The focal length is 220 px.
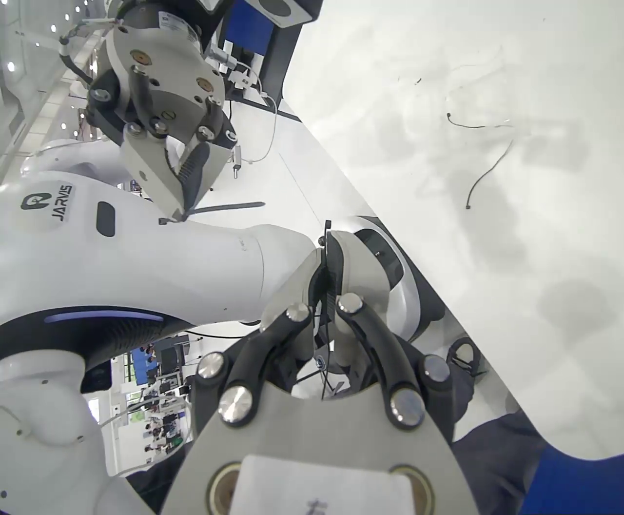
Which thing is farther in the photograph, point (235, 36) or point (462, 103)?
point (235, 36)

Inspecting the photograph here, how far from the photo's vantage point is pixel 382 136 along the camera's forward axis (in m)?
0.417

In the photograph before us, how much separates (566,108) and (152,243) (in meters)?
0.574

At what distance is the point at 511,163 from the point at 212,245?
1.607 ft

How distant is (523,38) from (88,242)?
612mm

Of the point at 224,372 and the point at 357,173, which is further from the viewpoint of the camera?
the point at 357,173

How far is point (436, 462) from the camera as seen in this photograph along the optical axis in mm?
49

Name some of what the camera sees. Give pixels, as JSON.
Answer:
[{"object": "black zip tie", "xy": [224, 208]}]

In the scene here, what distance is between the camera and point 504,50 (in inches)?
11.12

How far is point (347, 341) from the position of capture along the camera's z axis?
0.085 meters

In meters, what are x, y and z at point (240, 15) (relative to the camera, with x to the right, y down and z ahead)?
(-0.487, -1.216, 1.175)

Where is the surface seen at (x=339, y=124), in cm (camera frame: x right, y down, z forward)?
(2.1, -27.0, 50.2)

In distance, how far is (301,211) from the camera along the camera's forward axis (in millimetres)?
1680

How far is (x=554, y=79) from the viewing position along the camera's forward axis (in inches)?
9.78

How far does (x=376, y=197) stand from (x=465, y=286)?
21.5 centimetres

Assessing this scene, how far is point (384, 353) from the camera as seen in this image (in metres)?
0.067

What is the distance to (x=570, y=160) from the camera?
0.240m
